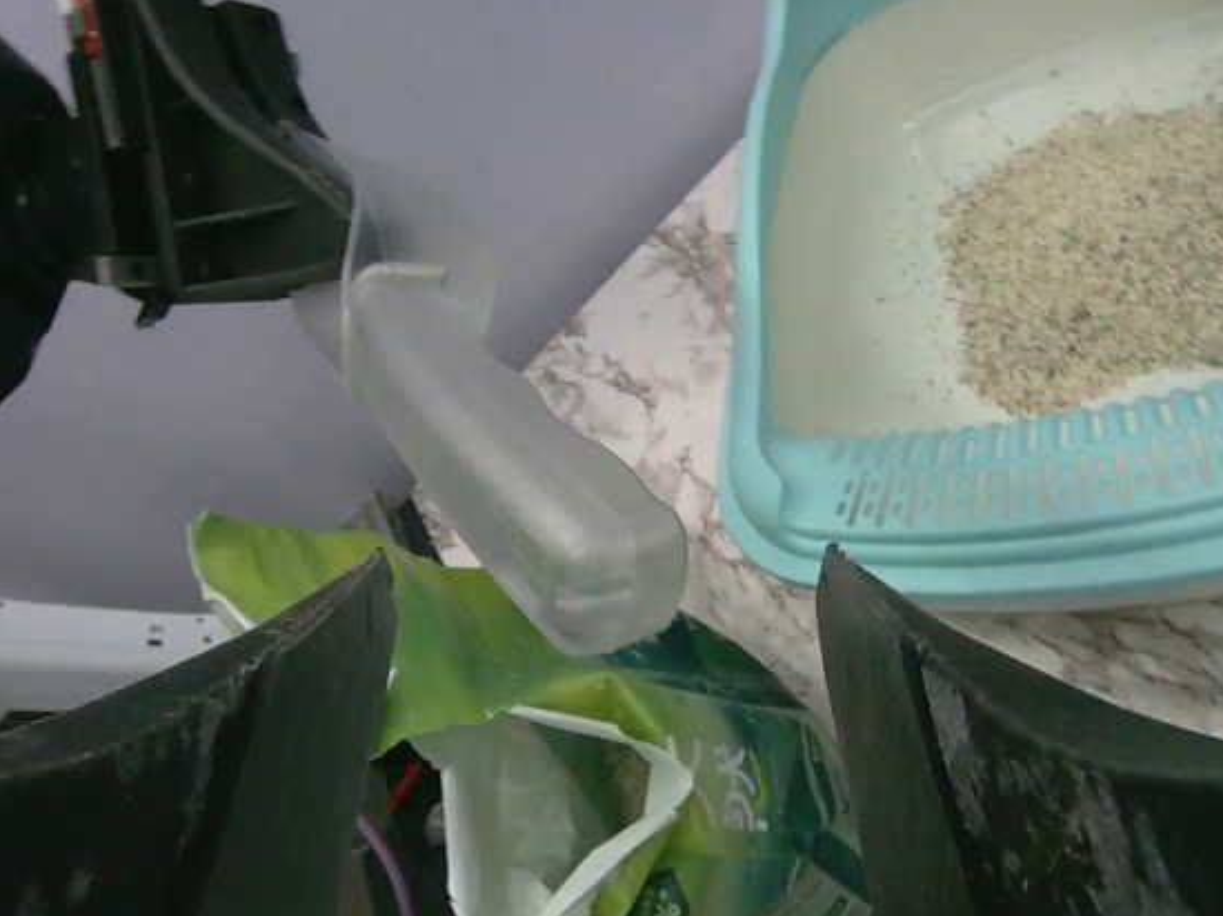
Operator: How much is the width of the translucent white plastic handle at 563,525? Reply in plain English.
Robot: The width across the translucent white plastic handle at 563,525 works out to 0.026 m.
Operator: Depth of the translucent white plastic handle at 563,525 from the viewer? Reply in plain English.
Robot: From where the picture was taken, the translucent white plastic handle at 563,525 is about 0.129 m away.
Operator: Can you tell how far the litter box is from the camera? Reply in plain English.
Robot: The litter box has a depth from the camera of 0.641 m.
